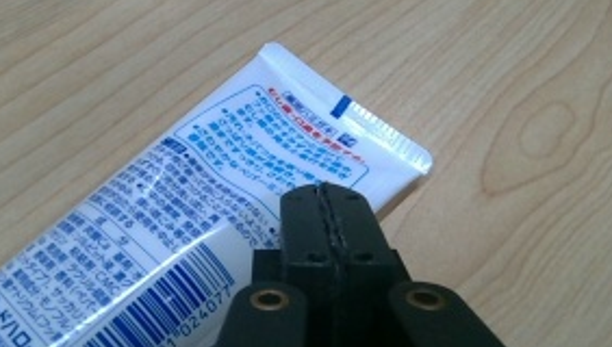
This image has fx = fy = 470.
Identify the one closer to the camera: the spot at (285, 178) or the spot at (170, 85).
A. the spot at (285, 178)
B. the spot at (170, 85)

A

Measure how much further back the spot at (220, 9) is relative to the spot at (309, 92).

3.2 centimeters

How far back from the lens is the spot at (68, 96)?
A. 7.9 centimeters
B. 14.1 centimeters

B

The spot at (237, 70) is how far from the camera?
A. 139.1 centimeters
B. 66.4 centimeters
C. 15.2 centimeters
D. 31.7 centimeters

C

